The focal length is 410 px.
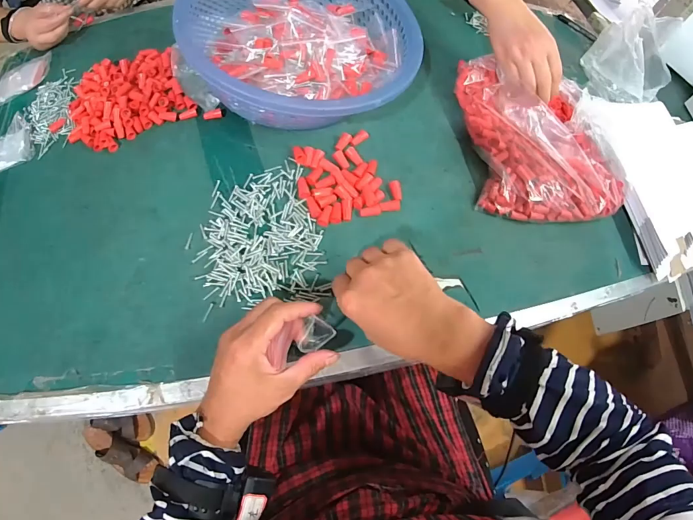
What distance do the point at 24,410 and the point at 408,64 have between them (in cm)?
56.4

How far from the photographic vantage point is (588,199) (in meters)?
0.45

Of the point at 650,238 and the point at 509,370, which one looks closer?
the point at 509,370

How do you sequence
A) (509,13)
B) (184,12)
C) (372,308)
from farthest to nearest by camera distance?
(509,13) → (184,12) → (372,308)

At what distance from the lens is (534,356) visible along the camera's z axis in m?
0.28

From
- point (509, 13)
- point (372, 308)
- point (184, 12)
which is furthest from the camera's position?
point (509, 13)

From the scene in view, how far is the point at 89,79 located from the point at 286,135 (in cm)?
28.8

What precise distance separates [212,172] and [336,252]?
0.17 meters

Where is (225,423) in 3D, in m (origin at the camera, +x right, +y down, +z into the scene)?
(-0.099, 0.133, 0.303)

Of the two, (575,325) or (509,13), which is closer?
(509,13)

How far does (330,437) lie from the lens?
46.7 cm

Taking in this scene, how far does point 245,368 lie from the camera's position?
30.4 centimetres

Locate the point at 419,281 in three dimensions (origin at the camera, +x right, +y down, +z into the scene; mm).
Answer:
(57, 17, 314)

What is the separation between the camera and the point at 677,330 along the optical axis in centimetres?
112.5

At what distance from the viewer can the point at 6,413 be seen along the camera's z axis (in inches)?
11.58

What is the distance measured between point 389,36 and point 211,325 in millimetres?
387

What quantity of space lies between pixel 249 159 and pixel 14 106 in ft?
1.28

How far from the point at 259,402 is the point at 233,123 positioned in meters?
0.32

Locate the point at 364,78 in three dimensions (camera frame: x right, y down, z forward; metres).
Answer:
(0.023, -0.216, 0.449)

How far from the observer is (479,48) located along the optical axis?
0.57 metres

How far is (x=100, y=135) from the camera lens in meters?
0.41

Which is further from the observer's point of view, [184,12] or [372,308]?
[184,12]

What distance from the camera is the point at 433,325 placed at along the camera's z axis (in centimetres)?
28.9
